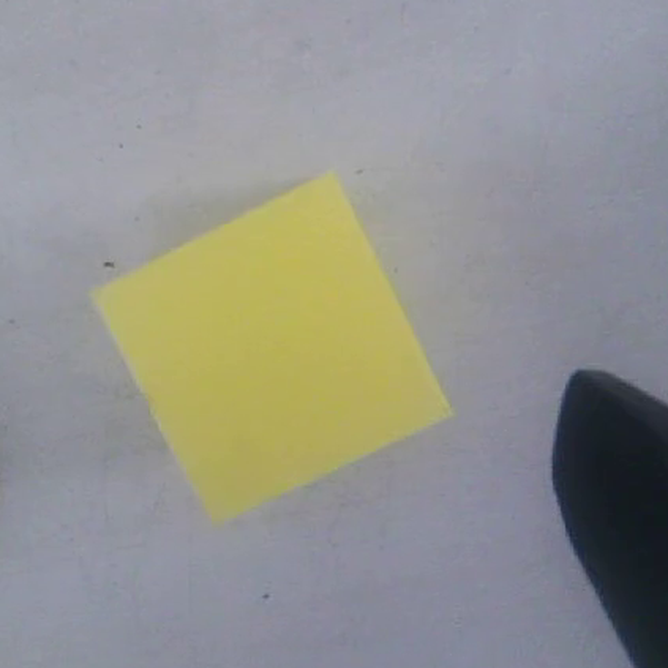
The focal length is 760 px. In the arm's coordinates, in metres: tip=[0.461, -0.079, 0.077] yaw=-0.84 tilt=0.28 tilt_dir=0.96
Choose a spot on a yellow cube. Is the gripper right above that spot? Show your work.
Yellow cube: at (272, 343)
Going straight down, the gripper lands at: (271, 402)
Error right in the picture ~ 0.000 m
Error up in the picture ~ 0.013 m
Picture right, in the arm's axes = (cos(yaw), sin(yaw)) = (cos(-0.84), sin(-0.84)) = (0.667, -0.745)
Picture up, in the arm's axes = (-sin(yaw), cos(yaw)) = (0.745, 0.667)
Move = error right * picture right + error up * picture up = 0.000 * (0.667, -0.745) + 0.013 * (0.745, 0.667) = (0.010, 0.009) m
Target = tip + move = (0.461, -0.079) + (0.010, 0.009) = (0.471, -0.070) m
Distance to move = sqrt(0.010**2 + 0.009**2) = 0.013 m
Lined up (within 0.02 m)? 0.013 < 0.02, so yes
